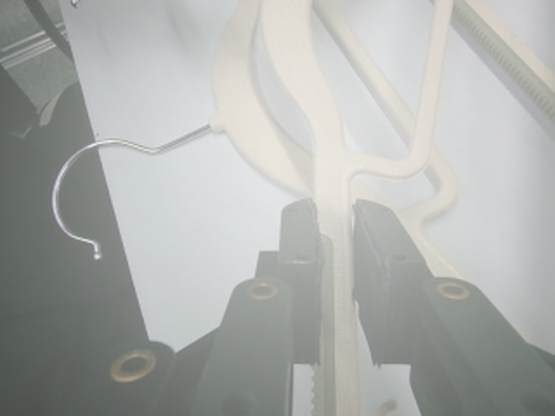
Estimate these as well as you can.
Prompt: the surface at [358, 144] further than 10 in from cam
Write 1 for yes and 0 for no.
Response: 0

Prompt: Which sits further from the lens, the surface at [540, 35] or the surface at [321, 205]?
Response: The surface at [540, 35]

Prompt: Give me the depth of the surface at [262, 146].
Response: 6.1 in

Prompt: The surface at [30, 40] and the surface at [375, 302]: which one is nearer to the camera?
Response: The surface at [375, 302]

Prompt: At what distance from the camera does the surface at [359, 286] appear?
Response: 3.3 in

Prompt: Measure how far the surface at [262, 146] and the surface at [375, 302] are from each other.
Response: 3.8 in

